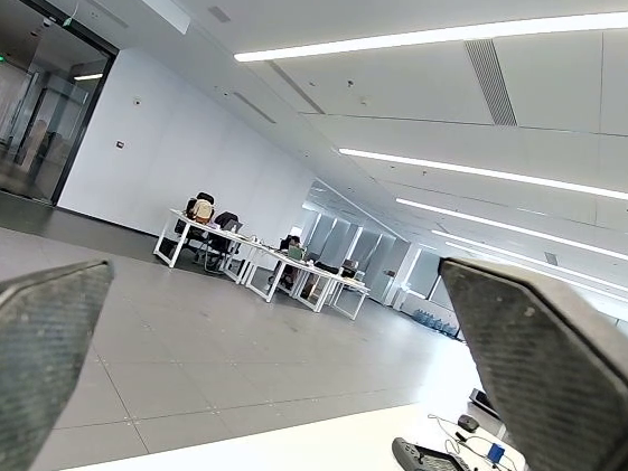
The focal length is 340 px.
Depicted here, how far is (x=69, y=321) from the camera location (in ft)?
0.24

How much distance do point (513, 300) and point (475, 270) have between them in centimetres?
1.4

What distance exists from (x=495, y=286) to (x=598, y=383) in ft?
0.08

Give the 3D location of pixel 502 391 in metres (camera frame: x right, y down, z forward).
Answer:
(0.039, 0.032, 0.070)

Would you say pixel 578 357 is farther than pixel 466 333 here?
No

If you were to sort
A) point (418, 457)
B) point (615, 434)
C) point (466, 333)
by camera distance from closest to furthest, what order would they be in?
point (615, 434)
point (466, 333)
point (418, 457)

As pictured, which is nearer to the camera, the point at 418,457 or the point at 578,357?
the point at 578,357

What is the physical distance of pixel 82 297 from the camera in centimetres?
7.8

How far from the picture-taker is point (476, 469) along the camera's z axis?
2.846 feet

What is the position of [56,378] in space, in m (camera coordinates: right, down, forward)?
(-0.054, 0.030, 0.068)

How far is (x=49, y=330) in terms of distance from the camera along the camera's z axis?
66 millimetres

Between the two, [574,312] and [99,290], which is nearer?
[574,312]

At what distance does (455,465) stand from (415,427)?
0.18 meters

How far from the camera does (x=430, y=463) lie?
0.75 m

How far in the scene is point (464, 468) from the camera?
79.5cm

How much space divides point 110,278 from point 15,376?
0.04m

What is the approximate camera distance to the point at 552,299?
62 mm

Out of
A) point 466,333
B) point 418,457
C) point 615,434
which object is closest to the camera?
point 615,434

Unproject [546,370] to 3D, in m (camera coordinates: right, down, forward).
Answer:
(0.040, 0.023, 0.059)

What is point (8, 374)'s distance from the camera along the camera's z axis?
5.6 cm

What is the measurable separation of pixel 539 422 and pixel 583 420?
0.033ft

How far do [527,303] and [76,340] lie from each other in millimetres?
96

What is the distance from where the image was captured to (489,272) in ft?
0.25
